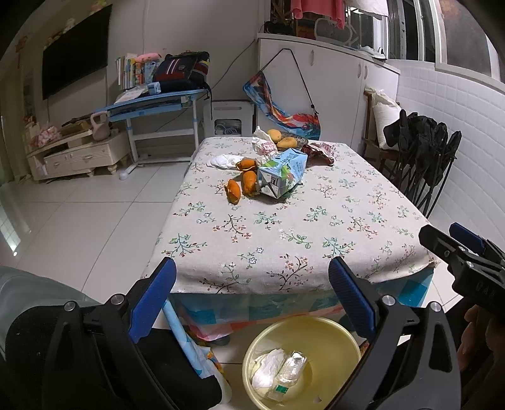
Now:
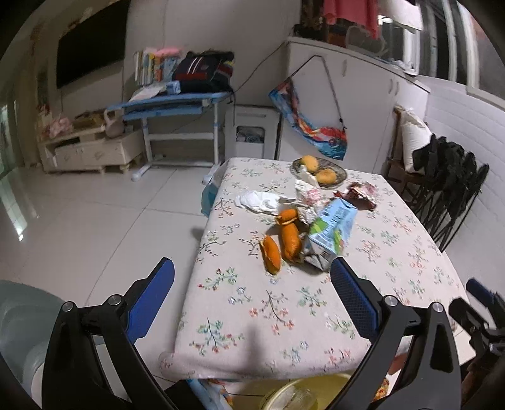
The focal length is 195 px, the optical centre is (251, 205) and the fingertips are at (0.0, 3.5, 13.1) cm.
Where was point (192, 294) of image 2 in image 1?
[168, 220]
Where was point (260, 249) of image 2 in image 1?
[225, 189]
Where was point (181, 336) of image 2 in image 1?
[156, 248]
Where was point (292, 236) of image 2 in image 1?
[250, 177]
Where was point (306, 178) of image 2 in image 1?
[261, 136]
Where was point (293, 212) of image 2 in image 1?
[251, 161]
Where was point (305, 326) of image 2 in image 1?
[261, 237]
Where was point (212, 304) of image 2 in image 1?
[183, 224]
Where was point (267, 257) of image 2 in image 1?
[229, 191]
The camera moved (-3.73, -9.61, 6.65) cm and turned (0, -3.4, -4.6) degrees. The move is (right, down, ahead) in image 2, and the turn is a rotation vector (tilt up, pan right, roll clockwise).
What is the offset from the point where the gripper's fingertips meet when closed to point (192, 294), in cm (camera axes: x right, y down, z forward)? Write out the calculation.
In image 1: (168, 220)
Lens distortion: too large to triangulate
Depth ≈ 21.3 cm
Right of the camera ≈ -7.2 cm
Down from the camera ≈ 10.9 cm
From the fingertips = (right, down, depth) − fingertips = (-7.2, 10.9, 21.3) − (0.0, 3.5, 13.1) = (-7.2, 7.4, 8.2) cm
Between the fingers? no
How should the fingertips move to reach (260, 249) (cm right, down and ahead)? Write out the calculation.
In image 1: (225, 189)
Lens distortion: small
With the camera's turn undone = (225, 189) rotated by (0, 3.4, 4.6) degrees = (238, 188)
Disparity in y = 188 − 249 = -61 px
Pixels from centre = 188 − 205 = -17 px
Depth = (focal length × move down − pixels from centre × move ahead) ÷ disparity = (195 × (-9.61) − (-17) × 6.65) ÷ (-61) = (-1873.95 − (-113.05)) ÷ (-61) = -1760.9 ÷ (-61) = 28.9 cm
Right of the camera = (x − centre x) × depth ÷ focal length = (260 − 251) × 28.9 ÷ 195 = 1.3 cm
Down from the camera = (y − centre y) × depth ÷ focal length = (249 − 205) × 28.9 ÷ 195 = 6.5 cm
From the fingertips = (right, down, depth) − fingertips = (1.3, 6.5, 28.9) − (0.0, 3.5, 13.1) = (1.3, 3.0, 15.8) cm
Between the fingers? no
